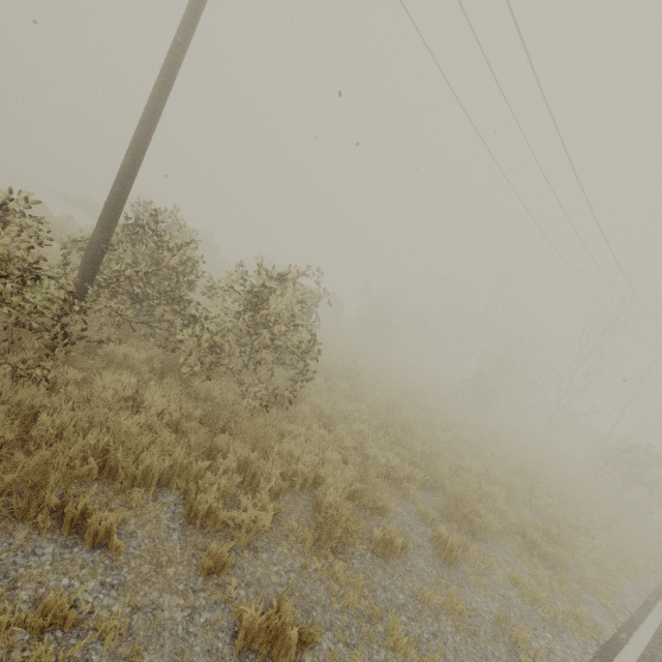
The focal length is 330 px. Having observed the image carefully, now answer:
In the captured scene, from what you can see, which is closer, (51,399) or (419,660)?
(419,660)

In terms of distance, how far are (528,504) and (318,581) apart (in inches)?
342

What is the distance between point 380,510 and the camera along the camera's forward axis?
544 centimetres

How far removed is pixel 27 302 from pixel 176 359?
2.50 metres

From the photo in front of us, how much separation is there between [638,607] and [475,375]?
1661 centimetres

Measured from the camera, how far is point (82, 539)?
285 cm

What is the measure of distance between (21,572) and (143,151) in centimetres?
607

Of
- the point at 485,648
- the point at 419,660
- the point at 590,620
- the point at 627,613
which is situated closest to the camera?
the point at 419,660

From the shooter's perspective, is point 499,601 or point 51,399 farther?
point 499,601

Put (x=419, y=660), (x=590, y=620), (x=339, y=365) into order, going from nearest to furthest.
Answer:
1. (x=419, y=660)
2. (x=590, y=620)
3. (x=339, y=365)

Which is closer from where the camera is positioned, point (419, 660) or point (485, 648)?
point (419, 660)

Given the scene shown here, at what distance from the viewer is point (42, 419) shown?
3619mm

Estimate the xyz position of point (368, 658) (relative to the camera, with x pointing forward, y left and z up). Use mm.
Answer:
(3102, -354, -3068)

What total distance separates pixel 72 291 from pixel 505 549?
27.7 ft

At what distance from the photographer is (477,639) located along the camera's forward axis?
3.96m

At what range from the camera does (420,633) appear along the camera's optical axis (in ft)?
12.0

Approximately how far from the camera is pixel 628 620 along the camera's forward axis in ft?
19.8

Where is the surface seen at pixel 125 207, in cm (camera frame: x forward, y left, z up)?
(2725, 1690, 1018)

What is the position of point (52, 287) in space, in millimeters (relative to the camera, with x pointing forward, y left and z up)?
(3963, 3337, 526)

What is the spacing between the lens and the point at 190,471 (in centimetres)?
400
